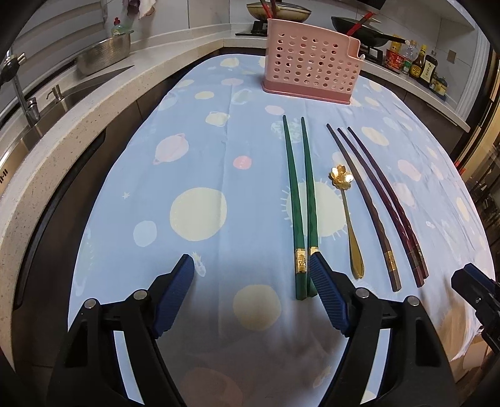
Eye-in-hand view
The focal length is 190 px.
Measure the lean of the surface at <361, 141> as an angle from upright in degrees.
90
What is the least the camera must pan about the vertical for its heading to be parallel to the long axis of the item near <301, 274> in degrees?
3
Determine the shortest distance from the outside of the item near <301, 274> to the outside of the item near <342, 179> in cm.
3.7
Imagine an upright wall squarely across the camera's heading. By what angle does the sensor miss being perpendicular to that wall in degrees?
34
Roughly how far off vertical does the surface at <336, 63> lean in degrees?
2
